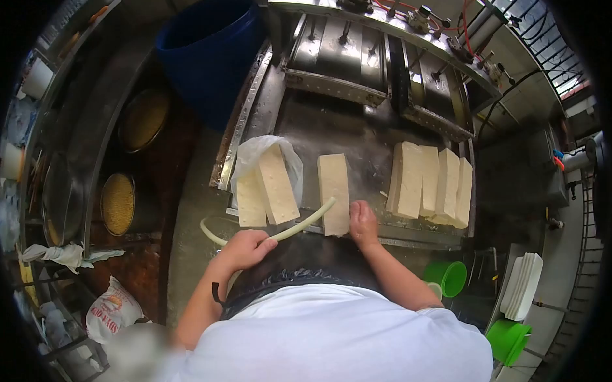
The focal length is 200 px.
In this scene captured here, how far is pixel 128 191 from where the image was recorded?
2.861 ft

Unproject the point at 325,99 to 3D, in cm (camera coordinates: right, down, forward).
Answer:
(7.0, -33.3, 67.3)

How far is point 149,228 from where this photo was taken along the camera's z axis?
1.190 m

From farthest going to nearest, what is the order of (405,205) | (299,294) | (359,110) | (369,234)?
1. (359,110)
2. (405,205)
3. (369,234)
4. (299,294)

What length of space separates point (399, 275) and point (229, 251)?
0.390 meters

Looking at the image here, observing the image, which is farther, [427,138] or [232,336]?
[427,138]

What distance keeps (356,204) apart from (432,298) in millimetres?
328

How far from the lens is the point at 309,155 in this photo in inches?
24.38

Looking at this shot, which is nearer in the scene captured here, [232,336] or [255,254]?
[232,336]

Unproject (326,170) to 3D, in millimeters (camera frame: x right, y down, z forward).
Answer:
(58, -58, 566)

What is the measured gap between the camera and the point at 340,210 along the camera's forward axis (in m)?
0.565

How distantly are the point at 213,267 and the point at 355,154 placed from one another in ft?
1.707

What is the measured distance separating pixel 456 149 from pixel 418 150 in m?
0.301

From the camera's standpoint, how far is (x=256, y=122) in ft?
2.065

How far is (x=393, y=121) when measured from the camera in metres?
0.701

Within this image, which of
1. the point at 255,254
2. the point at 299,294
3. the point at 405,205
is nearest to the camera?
the point at 299,294

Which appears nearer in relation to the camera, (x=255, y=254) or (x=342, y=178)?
(x=255, y=254)

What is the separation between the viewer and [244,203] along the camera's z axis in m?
0.557

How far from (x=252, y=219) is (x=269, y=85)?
0.481 meters

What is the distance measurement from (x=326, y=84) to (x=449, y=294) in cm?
164.5

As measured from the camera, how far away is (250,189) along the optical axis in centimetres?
55.4

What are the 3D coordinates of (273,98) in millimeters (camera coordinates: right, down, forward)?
(-113, -330, 657)

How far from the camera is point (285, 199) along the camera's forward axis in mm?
557
